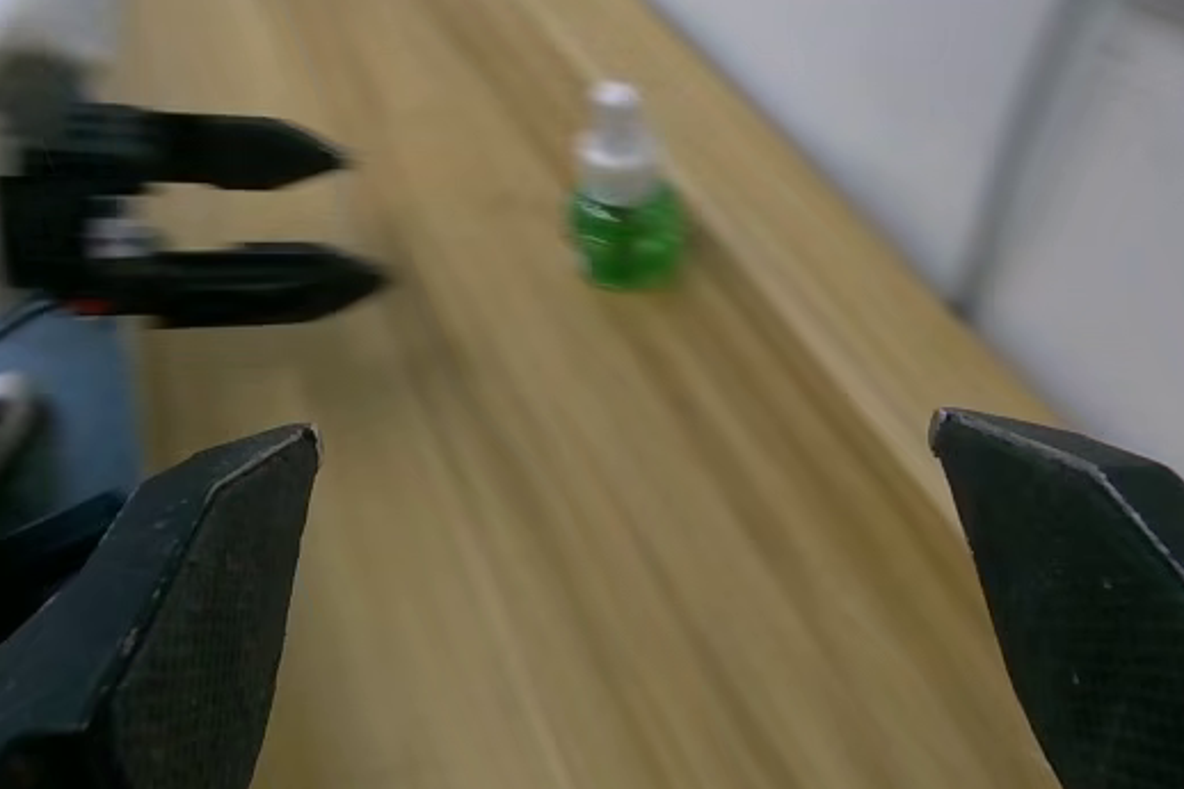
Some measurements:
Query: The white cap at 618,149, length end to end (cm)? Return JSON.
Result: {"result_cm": 4.3}
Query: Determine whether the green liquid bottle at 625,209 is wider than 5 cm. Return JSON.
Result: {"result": false}
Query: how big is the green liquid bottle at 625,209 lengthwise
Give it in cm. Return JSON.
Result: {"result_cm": 7.6}
